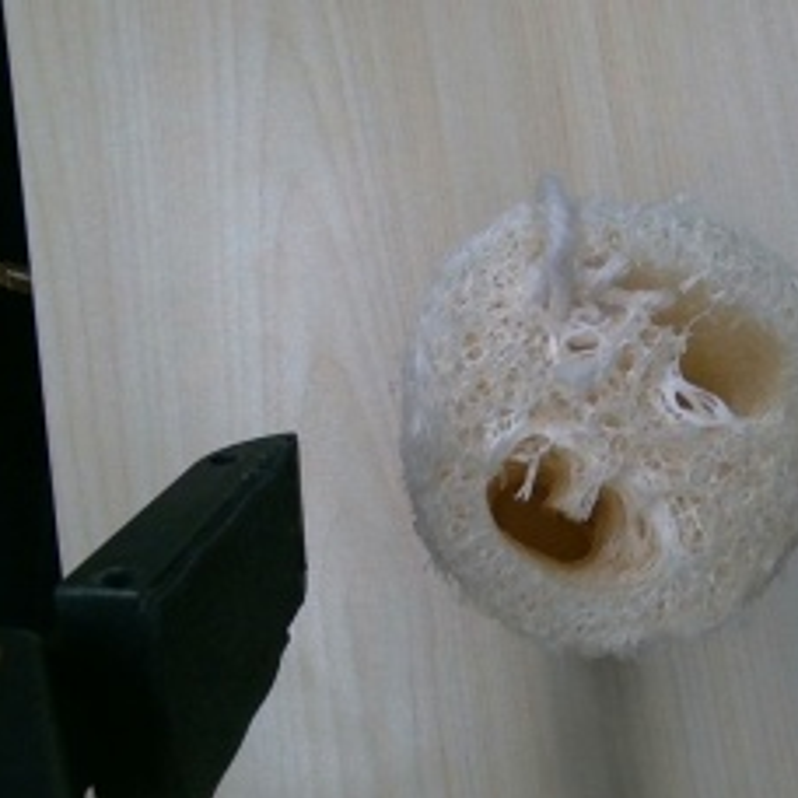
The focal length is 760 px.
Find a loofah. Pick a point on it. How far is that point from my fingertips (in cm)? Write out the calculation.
Where the fingertips would meet: at (573, 464), depth ≈ 11.2 cm
Loofah: at (621, 421), depth ≈ 10.0 cm
Forward = object depth - fingertip depth = 10.0 - 11.2 = -1.2 cm
Right of the fingertips ≈ 0.5 cm
Down from the fingertips ≈ -0.6 cm
Straight-line distance = √(forward² + right² + down²) = √((-1.2)² + 0.5² + (-0.6)²) = 1.4 cm
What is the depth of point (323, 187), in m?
0.186
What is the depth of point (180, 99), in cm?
18.9
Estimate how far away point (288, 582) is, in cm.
9.1
